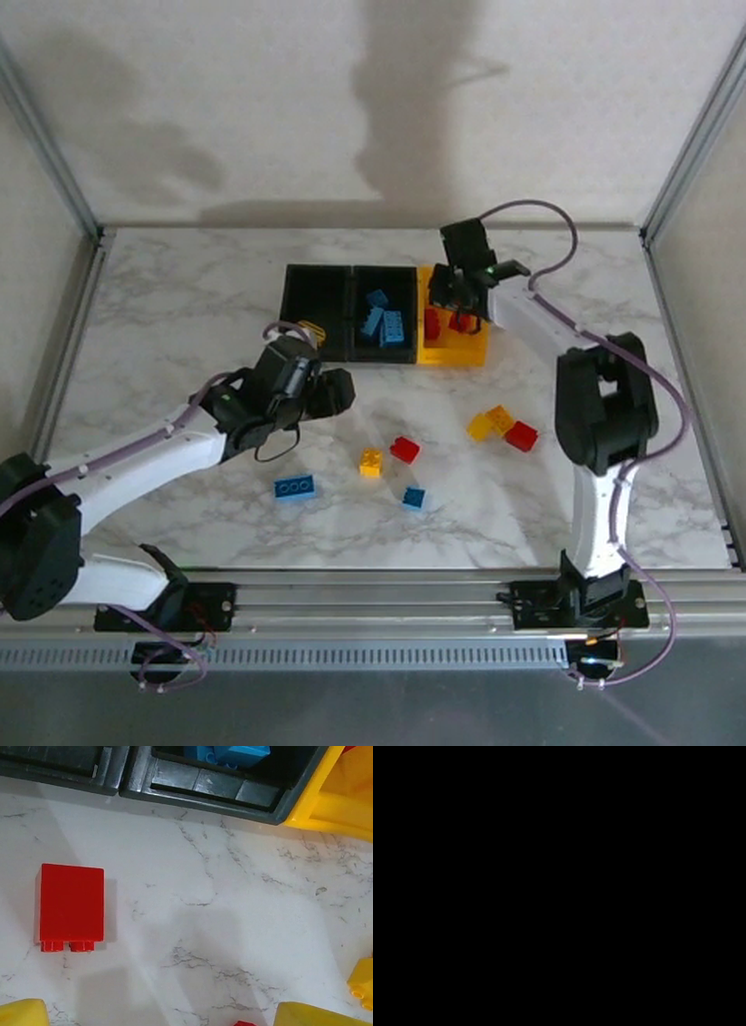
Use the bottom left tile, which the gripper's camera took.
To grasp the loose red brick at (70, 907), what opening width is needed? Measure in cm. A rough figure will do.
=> 3 centimeters.
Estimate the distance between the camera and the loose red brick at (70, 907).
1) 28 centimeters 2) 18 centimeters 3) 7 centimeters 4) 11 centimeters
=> 2)
